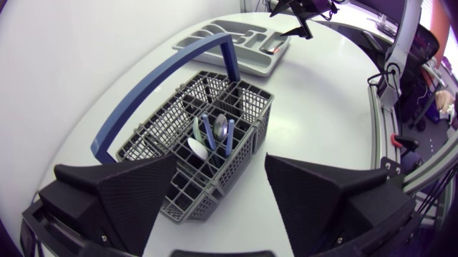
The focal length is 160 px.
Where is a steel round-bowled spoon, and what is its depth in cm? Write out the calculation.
Position in the image: (220, 126)
Opposite edges: (220, 114), (220, 140)
Apparent size = 140 - 114 = 26 px
Physical size ≈ 3.1 cm
Depth = focal length · physical size / apparent size = 160 · 3.1 / 26 = 19.1 cm
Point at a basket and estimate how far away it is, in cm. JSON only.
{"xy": [231, 103], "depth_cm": 24.8}
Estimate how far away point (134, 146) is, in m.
0.208
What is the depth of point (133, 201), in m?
0.055
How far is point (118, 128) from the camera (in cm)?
11.5
